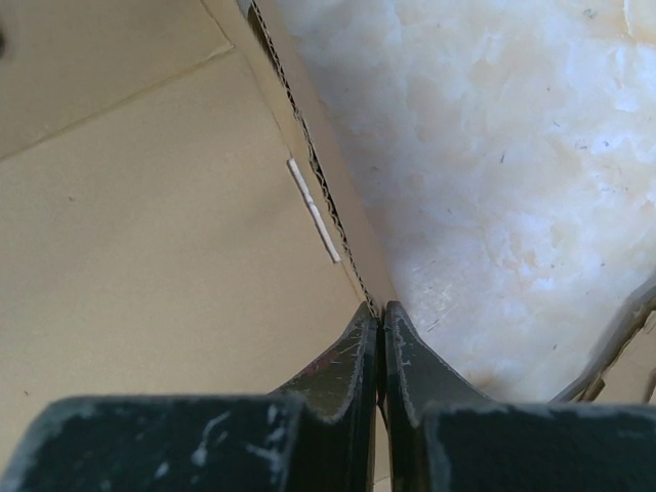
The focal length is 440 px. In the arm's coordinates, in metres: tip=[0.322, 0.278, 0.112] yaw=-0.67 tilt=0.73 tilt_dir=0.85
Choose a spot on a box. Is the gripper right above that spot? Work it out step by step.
Box: at (154, 281)
Going straight down, the gripper lands at: (378, 267)
Error right in the picture ≈ -0.120 m
Error up in the picture ≈ -0.011 m
Picture right, in the arm's axes = (cos(yaw), sin(yaw)) = (cos(-0.67), sin(-0.67)) = (0.784, -0.621)
Picture up, in the arm's axes = (-sin(yaw), cos(yaw)) = (0.621, 0.784)
Move = error right · picture right + error up · picture up = -0.120 · (0.784, -0.621) + (-0.011) · (0.621, 0.784) = (-0.101, 0.066) m
New position = tip + move = (0.322, 0.278) + (-0.101, 0.066) = (0.221, 0.344) m
Length of the move = √((-0.101)² + 0.066²) = 0.121 m
Lined up (within 0.02 m)? 0.121 ≥ 0.02, so no
